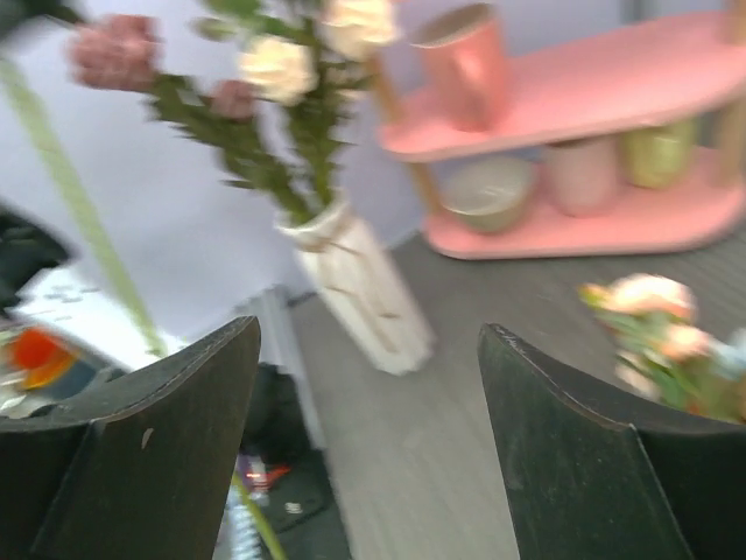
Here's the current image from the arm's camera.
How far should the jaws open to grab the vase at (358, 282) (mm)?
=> Roughly 83 millimeters.
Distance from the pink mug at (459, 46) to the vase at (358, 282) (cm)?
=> Roughly 23.7 centimeters.
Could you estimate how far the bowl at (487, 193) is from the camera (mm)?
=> Roughly 619 millimeters.
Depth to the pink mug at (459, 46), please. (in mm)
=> Roughly 409 millimeters.
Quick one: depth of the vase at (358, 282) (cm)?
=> Roughly 45.0 centimeters.
